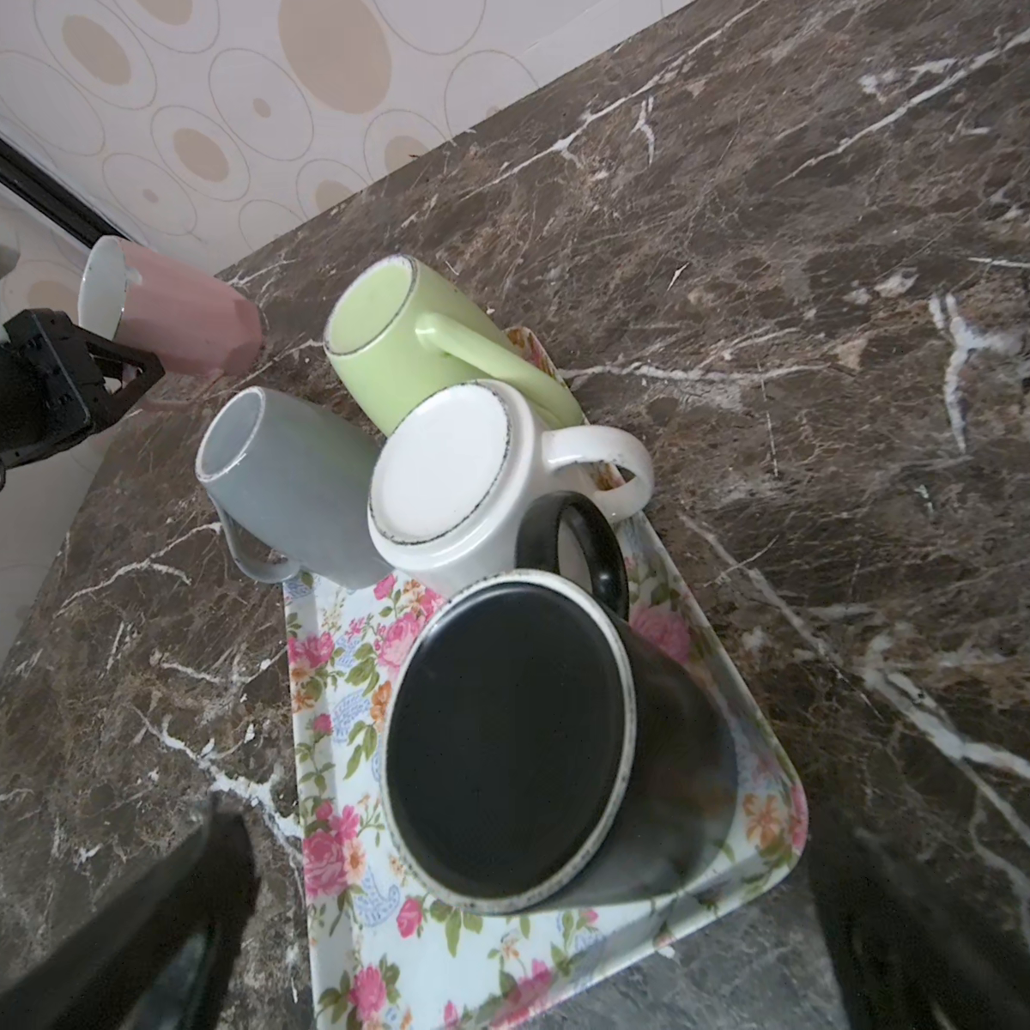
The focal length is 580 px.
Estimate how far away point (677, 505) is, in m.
0.262
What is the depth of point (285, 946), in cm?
27.4
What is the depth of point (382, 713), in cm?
29.7
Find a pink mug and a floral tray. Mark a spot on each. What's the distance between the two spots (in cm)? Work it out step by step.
Pink mug: pixel (178, 311), depth ≈ 43.8 cm
Floral tray: pixel (336, 890), depth ≈ 26.4 cm
Gap across the image ≈ 35.5 cm
Depth gap = 43.8 − 26.4 = 17.4 cm
Total distance = √(gap across the image² + depth gap²) = √(35.5² + 17.4²) = 39.5 cm
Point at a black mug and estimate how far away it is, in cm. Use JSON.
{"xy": [508, 740], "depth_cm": 14.7}
